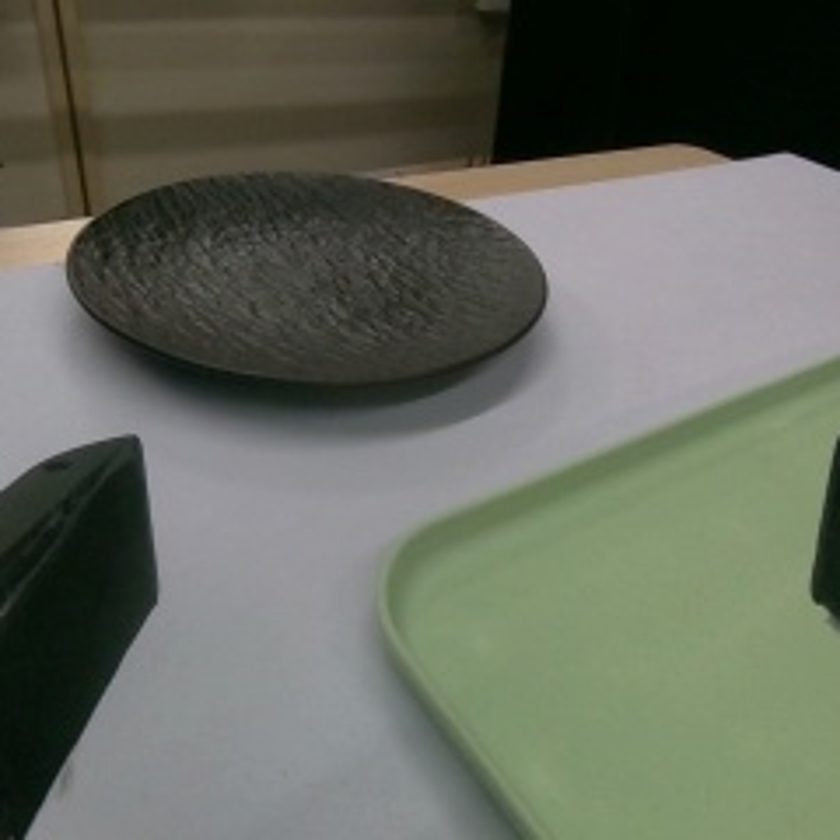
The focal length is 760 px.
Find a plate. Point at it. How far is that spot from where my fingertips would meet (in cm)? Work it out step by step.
Where the fingertips would meet: pixel (478, 463), depth ≈ 11.2 cm
Plate: pixel (306, 274), depth ≈ 35.8 cm
Ahead = object depth - fingertip depth = 35.8 - 11.2 = 24.6 cm
Right of the fingertips ≈ -5.8 cm
Down from the fingertips ≈ -7.5 cm
Total distance = √(ahead² + right² + down²) = √(24.6² + (-5.8)² + (-7.5)²) = 26.4 cm
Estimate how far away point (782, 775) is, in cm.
17.9
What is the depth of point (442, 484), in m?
0.255
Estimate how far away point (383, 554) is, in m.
0.226
